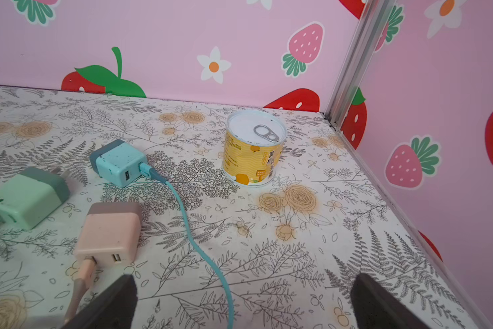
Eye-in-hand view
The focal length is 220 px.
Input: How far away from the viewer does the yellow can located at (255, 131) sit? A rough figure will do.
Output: Approximately 26 cm
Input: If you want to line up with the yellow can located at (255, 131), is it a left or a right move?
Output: Right
